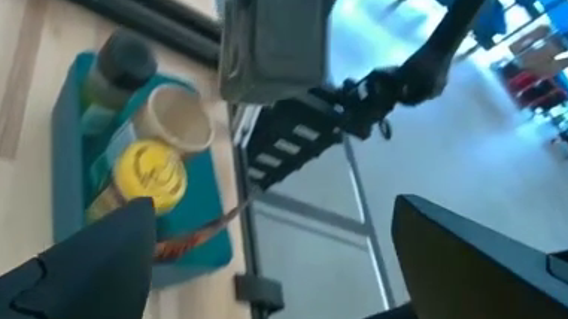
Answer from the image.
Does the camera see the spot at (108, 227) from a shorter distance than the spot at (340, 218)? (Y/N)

Y

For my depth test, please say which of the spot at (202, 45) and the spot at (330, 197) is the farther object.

The spot at (330, 197) is the farther one.

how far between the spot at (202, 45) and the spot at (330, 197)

About 161 cm, straight-line.

